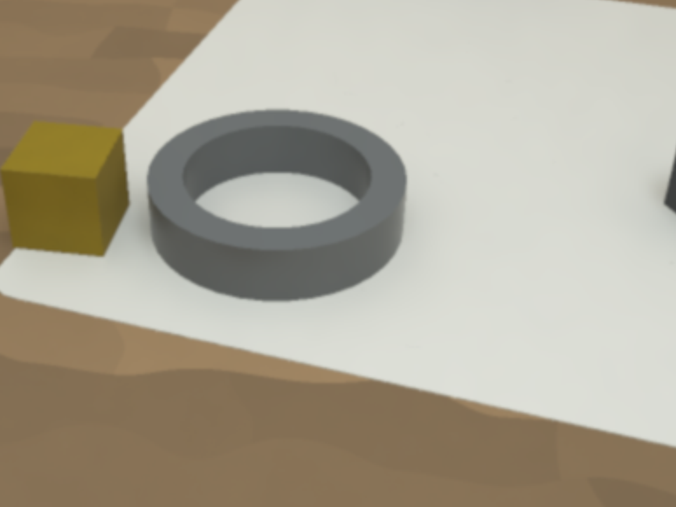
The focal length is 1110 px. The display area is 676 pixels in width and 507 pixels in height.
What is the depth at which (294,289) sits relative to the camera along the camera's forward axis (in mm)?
415

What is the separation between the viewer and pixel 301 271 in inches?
16.18

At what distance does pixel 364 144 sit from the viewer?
0.465m

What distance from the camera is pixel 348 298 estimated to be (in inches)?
16.58

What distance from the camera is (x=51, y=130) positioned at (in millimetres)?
441

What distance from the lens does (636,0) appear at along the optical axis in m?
0.654

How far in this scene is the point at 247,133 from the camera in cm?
47.5
